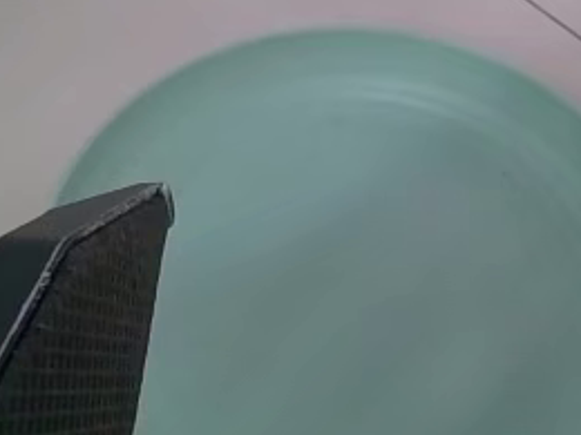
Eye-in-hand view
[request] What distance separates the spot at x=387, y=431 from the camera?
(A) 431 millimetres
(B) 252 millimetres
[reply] B
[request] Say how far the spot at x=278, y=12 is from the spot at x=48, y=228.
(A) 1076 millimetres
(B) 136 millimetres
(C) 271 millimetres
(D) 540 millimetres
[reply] C
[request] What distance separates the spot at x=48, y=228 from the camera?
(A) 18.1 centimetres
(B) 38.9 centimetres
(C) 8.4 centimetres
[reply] C
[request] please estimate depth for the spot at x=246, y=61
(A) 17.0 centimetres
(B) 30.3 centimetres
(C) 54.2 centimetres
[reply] B
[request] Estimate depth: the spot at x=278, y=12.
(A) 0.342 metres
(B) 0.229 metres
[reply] A
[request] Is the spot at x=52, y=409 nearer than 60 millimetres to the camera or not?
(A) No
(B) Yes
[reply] A
